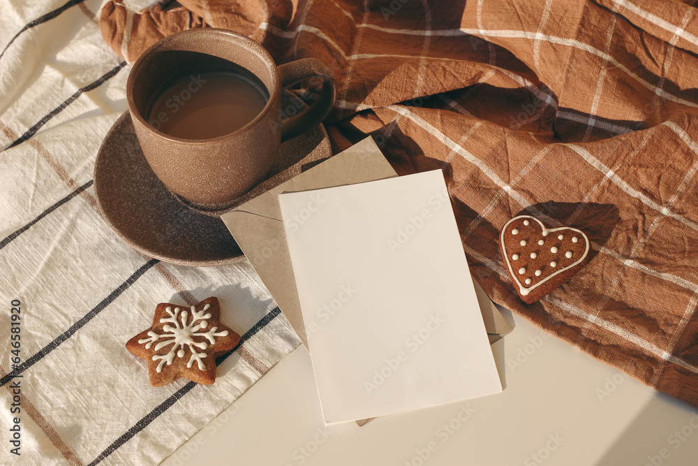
The distance between the lens and the kraft paper envelope at pixel (271,235) is 15.8in.
The camera is separated from the star shaped gingerbread cookie at pixel (183,343) by 15.1in.
Measured in 3D, the distance from the star shaped gingerbread cookie at pixel (183,343) to the kraft paper envelope at pixel (271,235) is 3.4in.
